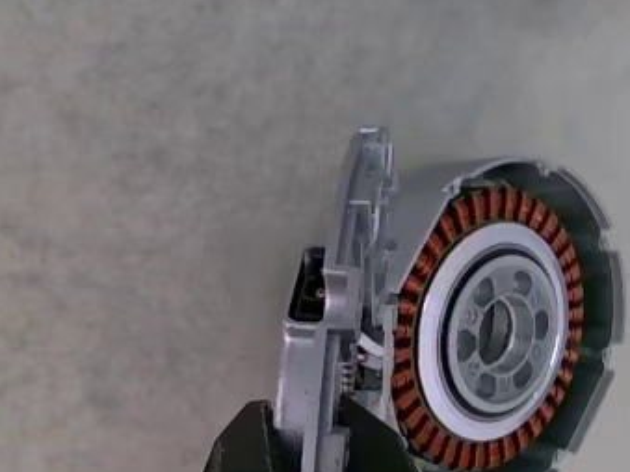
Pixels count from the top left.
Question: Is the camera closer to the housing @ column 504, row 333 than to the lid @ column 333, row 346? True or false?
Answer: False

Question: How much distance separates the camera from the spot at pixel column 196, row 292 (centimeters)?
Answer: 16.2 centimeters, roughly.

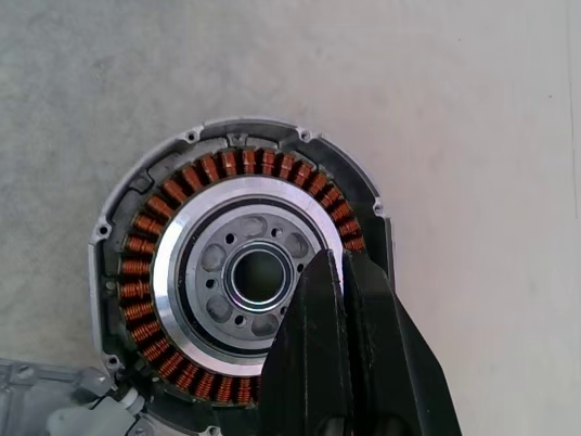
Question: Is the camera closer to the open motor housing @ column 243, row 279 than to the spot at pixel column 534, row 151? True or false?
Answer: True

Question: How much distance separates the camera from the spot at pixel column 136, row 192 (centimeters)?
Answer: 12.0 centimeters, roughly.

